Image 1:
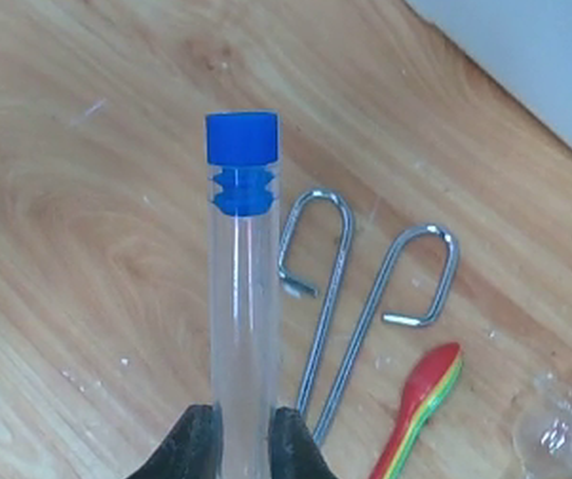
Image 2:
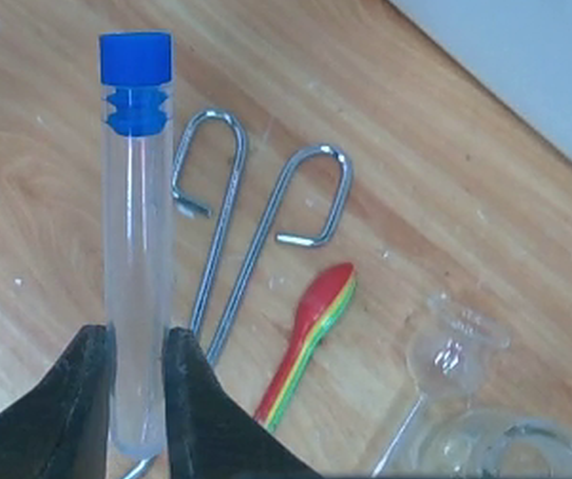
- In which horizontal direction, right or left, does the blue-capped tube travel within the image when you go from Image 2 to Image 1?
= right
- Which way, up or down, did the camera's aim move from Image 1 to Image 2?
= down
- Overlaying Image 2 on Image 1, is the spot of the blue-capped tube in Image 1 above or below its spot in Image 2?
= below
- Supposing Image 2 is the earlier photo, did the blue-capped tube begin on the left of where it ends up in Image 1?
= yes
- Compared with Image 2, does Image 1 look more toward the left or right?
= left
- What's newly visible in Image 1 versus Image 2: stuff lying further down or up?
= up
